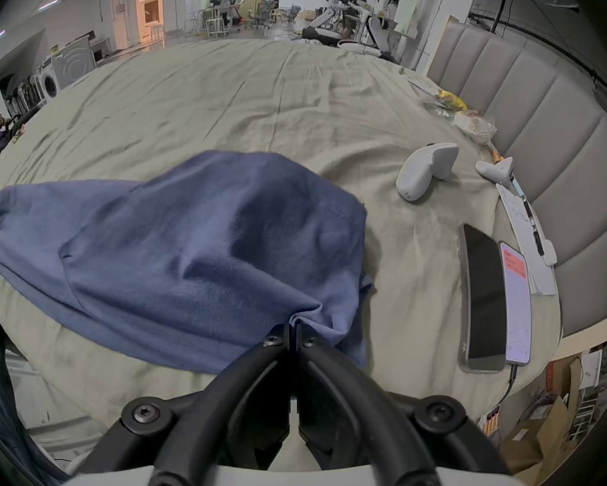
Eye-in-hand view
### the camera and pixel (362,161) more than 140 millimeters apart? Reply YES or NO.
YES

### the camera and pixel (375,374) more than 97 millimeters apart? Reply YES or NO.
YES

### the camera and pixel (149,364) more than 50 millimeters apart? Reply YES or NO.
YES

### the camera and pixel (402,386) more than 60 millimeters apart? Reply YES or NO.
YES

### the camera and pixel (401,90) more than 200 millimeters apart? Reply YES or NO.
YES

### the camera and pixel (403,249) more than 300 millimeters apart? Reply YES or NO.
NO

